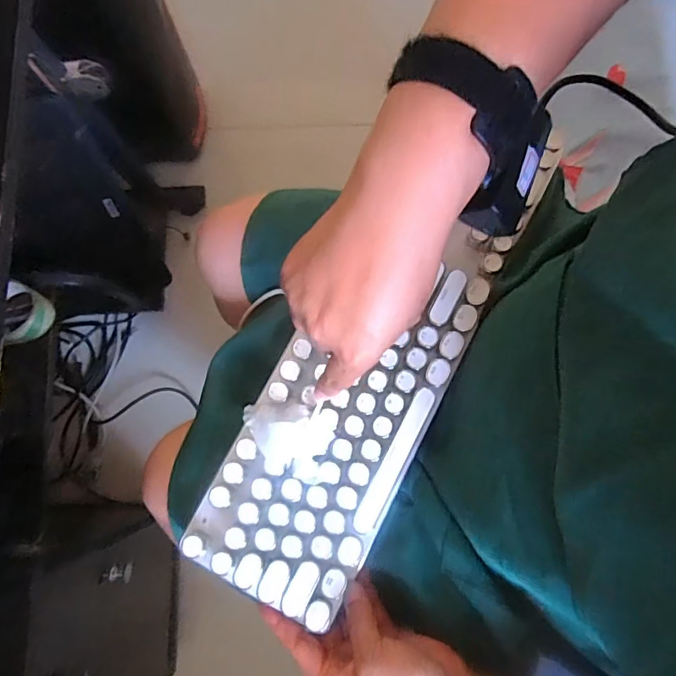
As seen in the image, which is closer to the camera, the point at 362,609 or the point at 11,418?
the point at 362,609

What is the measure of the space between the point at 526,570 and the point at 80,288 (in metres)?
0.741

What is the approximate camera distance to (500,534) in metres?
0.301

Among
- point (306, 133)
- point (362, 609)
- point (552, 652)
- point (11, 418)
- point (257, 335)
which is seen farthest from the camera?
point (306, 133)

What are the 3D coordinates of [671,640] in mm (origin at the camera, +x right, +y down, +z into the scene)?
(122, 111, 182)

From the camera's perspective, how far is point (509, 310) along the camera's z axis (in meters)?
0.366

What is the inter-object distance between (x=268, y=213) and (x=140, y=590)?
658 millimetres

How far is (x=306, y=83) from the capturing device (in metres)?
2.340

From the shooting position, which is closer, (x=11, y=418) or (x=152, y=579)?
(x=152, y=579)

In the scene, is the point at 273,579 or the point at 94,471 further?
the point at 94,471

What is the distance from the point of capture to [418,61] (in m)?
0.233

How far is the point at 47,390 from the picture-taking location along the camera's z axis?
0.934m

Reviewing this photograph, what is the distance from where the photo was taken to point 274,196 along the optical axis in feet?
1.502

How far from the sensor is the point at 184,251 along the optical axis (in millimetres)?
1022

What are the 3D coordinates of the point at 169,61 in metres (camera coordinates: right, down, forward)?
(-0.304, -0.497, 0.896)

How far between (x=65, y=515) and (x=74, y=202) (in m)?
0.541

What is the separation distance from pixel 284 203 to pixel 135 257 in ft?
1.717

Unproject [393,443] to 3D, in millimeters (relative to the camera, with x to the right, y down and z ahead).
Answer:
(41, 78, 368)

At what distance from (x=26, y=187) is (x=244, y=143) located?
1.602 ft

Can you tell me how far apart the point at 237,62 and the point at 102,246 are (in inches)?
65.19

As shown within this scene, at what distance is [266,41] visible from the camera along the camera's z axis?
2133 millimetres

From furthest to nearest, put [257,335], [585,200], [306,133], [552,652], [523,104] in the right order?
1. [306,133]
2. [585,200]
3. [257,335]
4. [552,652]
5. [523,104]

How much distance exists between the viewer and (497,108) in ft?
0.749
